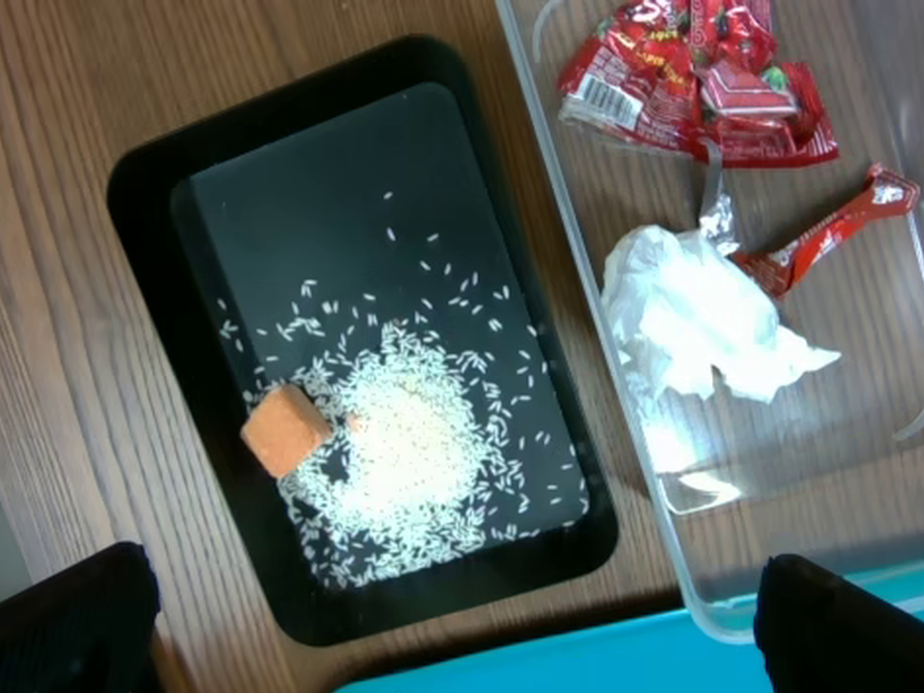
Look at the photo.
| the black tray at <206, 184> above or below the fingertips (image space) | above |
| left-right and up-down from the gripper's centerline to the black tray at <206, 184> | 13.5 cm to the left and 0.4 cm up |
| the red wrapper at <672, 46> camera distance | 29.3 cm |
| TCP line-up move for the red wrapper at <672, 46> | 9.9 cm to the right and 7.2 cm up |
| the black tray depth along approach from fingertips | 27.3 cm |
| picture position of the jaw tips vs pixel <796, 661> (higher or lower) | higher |
